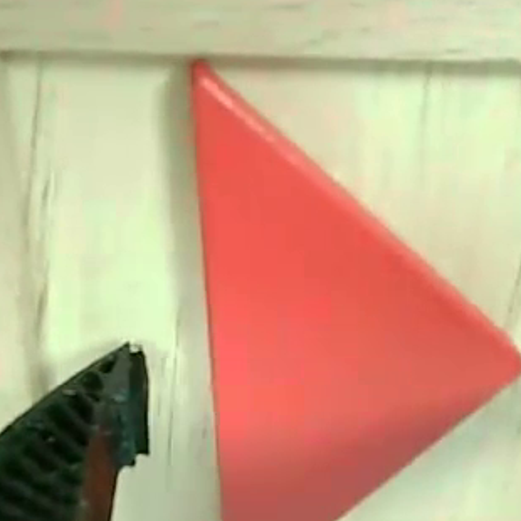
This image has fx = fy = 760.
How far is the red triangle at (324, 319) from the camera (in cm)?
12.3
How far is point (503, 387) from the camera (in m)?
0.131
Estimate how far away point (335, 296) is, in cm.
12.2
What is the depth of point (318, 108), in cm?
11.2
